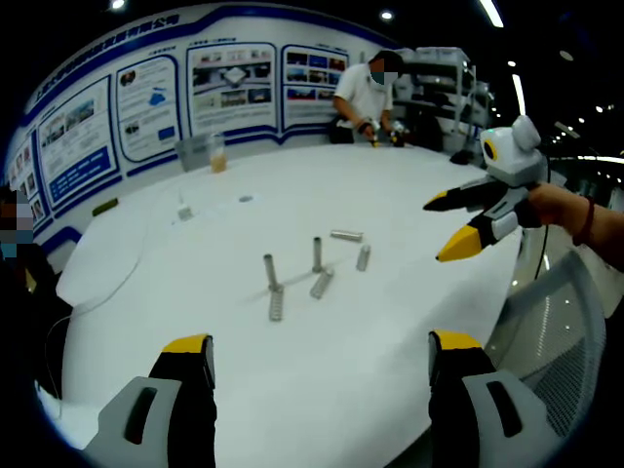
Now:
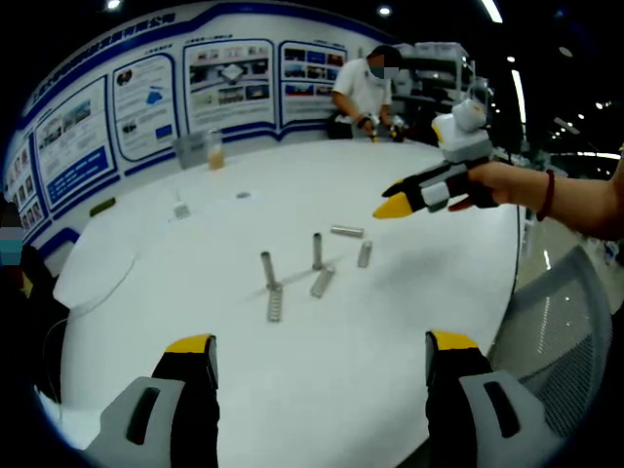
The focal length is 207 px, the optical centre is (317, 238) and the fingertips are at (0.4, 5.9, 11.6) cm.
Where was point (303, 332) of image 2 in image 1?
[303, 332]
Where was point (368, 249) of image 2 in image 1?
[366, 253]
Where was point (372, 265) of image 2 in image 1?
[371, 269]
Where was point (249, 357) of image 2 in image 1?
[249, 355]
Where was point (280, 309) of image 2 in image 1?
[281, 309]
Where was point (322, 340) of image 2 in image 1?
[321, 339]
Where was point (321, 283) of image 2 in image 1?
[320, 284]
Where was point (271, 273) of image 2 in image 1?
[273, 275]
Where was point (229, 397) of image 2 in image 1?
[229, 394]
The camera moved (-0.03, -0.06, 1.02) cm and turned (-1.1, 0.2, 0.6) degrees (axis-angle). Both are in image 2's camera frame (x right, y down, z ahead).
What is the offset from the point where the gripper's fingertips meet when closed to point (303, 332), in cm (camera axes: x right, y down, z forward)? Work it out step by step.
In image 1: (303, 332)
Lens distortion: small
Corrected for the turn = (303, 332) rotated by (1.1, -0.2, -0.6) degrees = (303, 327)
Disparity in y = 327 - 332 = -5 px, too small to triangulate
Depth ≈ 21.8 cm
Right of the camera ≈ -1.5 cm
Down from the camera ≈ 10.7 cm
From the fingertips = (right, down, depth) - fingertips = (-1.5, 10.7, 21.8) - (0.4, 5.9, 11.6) = (-1.9, 4.8, 10.2) cm
Would closing now pinch that exact spot? no
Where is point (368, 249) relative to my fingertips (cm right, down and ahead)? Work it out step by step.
In image 1: (366, 253)
Lens distortion: small
Corrected for the turn = (366, 253) rotated by (1.1, -0.2, -0.6) degrees = (365, 248)
Disparity in x = 365 - 368 = -3 px, too small to triangulate
Depth ≈ 32.4 cm
Right of the camera = (x - centre x) × depth / focal length = (368 - 317) × 32.4 / 207 = 8.0 cm
Down from the camera = (y - centre y) × depth / focal length = (249 - 238) × 32.4 / 207 = 1.7 cm
From the fingertips = (right, down, depth) - fingertips = (8.0, 1.7, 32.4) - (0.4, 5.9, 11.6) = (7.6, -4.2, 20.8) cm
Would closing now pinch that exact spot? no
